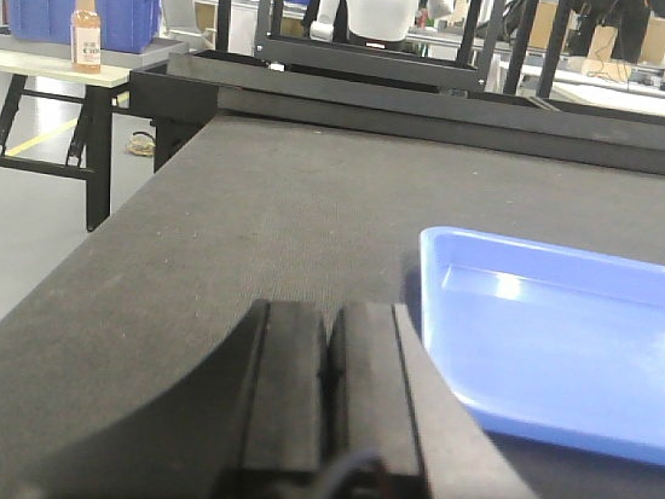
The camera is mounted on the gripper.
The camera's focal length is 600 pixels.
depth of pixel column 330, row 122
[centimetres] Digits only.
=> 97.5
How far is pixel column 230, row 498 from me, looking through this camera, in centimetres? Digits only.
=> 7.0
Is pixel column 590, row 230 nearer to the camera than pixel column 210, row 494, or the other way round?
=> pixel column 210, row 494
ok so pixel column 249, row 268 and pixel column 327, row 186, which one is further away from the camera in this shot
=> pixel column 327, row 186
Estimate the camera's range to pixel column 553, row 196. [centimetres] Digits only.
=> 81.8
